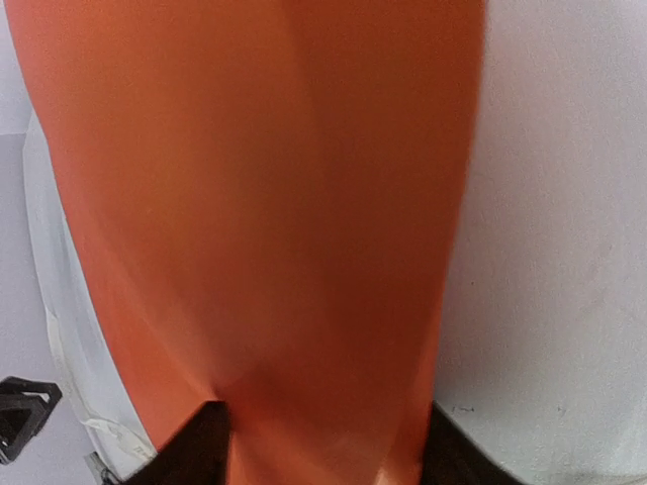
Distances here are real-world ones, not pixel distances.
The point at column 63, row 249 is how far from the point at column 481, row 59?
43.7 centimeters

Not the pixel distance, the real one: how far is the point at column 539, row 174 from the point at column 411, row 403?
7.0 centimeters

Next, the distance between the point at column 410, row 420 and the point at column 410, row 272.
4.0 centimeters

